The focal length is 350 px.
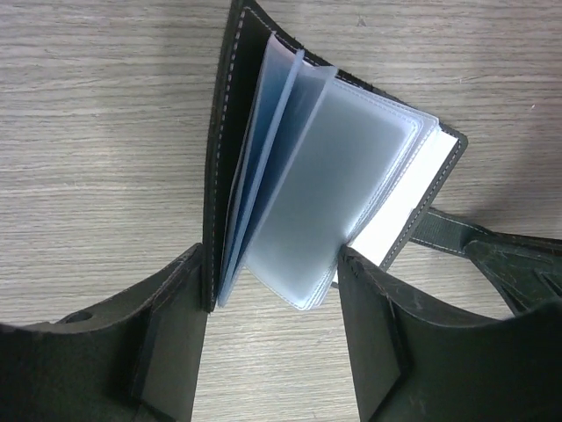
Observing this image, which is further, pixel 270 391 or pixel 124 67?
pixel 270 391

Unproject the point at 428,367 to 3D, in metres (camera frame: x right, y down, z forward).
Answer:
(0.026, 0.027, 0.061)

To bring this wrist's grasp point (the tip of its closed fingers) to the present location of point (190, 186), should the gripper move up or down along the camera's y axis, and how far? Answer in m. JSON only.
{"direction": "up", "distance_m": 0.031}

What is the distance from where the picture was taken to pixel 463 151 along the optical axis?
0.585 feet

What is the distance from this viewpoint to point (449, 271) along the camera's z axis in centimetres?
21.4

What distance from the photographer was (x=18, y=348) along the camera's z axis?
0.043 metres

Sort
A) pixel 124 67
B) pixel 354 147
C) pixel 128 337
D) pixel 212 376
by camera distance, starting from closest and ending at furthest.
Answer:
pixel 128 337
pixel 354 147
pixel 124 67
pixel 212 376

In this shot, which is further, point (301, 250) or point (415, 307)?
point (301, 250)

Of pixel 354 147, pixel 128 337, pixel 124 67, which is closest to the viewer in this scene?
pixel 128 337

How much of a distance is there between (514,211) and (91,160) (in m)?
0.232

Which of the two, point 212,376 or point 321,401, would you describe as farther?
point 321,401

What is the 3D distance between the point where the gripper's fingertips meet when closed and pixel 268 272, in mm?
8

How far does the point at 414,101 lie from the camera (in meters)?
0.169

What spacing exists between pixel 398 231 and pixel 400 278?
0.043 metres

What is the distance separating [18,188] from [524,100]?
0.842ft

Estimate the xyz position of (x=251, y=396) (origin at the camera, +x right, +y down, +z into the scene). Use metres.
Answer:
(-0.021, 0.127, 0.238)

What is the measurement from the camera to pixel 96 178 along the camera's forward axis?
0.547 ft

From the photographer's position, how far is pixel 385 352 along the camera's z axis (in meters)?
0.084

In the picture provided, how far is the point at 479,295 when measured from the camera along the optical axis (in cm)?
22.5

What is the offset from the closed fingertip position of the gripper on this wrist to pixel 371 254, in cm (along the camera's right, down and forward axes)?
(5.1, 0.4, 3.6)

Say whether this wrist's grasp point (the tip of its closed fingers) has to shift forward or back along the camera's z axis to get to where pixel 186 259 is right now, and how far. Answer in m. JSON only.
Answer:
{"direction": "back", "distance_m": 0.026}

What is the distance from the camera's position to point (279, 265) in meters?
0.148

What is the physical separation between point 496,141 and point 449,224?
0.051 meters

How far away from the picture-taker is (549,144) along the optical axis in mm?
187

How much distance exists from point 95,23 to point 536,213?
0.822 ft

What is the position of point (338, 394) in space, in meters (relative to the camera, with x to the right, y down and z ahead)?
(0.041, 0.131, 0.247)

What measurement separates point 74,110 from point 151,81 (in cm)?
3.8
